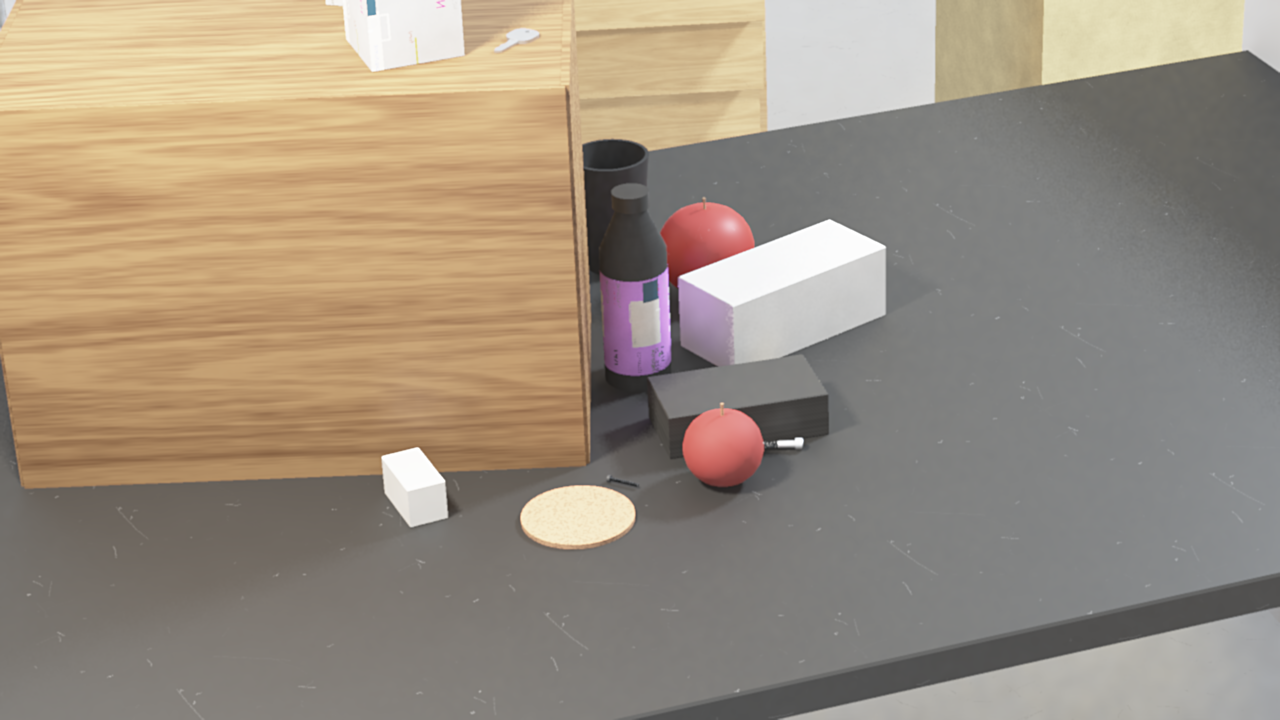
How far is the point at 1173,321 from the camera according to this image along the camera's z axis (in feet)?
7.979

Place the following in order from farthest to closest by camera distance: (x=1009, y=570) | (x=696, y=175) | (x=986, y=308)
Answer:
(x=696, y=175), (x=986, y=308), (x=1009, y=570)

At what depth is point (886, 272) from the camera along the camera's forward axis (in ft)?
8.317

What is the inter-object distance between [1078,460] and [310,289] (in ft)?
1.972

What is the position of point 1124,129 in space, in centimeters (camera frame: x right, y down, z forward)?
(46.5, -22.1, 278.8)

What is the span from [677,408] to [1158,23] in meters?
1.684

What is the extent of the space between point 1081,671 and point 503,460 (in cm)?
101.0

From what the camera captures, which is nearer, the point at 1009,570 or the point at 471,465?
the point at 1009,570

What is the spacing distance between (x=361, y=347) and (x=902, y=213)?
0.638m

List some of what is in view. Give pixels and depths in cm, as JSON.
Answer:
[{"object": "coaster", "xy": [578, 517], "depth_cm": 218.0}, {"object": "box", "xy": [783, 295], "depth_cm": 237.7}]

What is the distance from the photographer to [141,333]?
2197 millimetres

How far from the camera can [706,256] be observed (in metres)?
2.460

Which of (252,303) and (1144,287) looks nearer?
(252,303)

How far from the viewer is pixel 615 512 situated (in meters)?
2.184

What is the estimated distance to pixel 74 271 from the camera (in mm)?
2172

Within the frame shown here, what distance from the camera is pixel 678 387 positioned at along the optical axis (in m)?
2.285

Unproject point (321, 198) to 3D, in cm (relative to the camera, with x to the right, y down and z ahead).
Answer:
(-23.5, -11.9, 214.7)

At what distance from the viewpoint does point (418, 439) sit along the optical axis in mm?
2243
